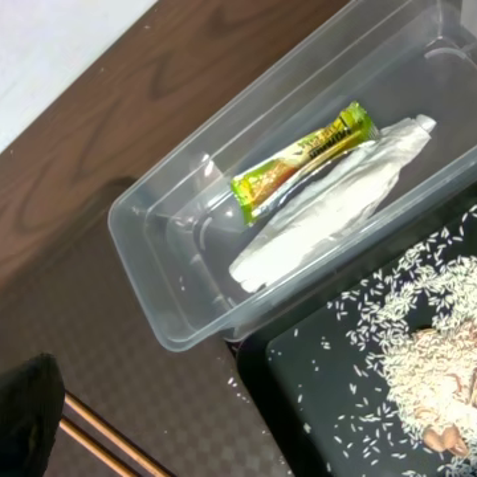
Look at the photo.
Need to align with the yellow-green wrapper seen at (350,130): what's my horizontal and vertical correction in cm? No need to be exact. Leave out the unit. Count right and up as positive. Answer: 6, 0
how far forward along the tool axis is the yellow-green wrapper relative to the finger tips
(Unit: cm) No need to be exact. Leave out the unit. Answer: 29
